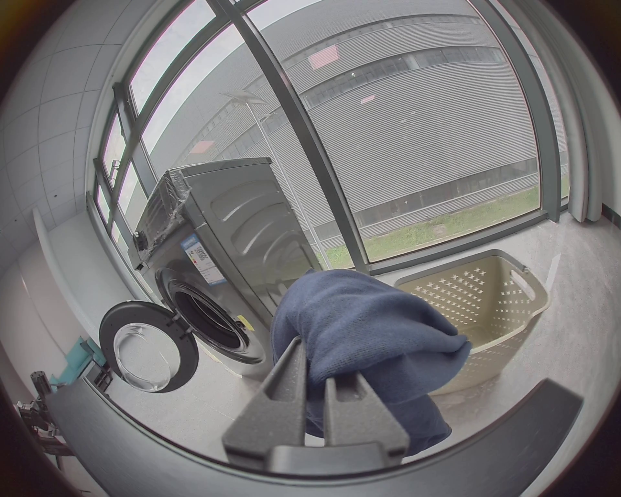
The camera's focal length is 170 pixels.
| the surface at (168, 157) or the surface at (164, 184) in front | the surface at (164, 184) |
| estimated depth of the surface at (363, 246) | 1026 mm |
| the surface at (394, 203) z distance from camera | 898 mm |
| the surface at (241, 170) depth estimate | 407 mm |
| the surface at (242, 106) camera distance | 785 mm |
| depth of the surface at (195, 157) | 1033 mm |
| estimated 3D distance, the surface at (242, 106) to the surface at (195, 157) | 555 mm |
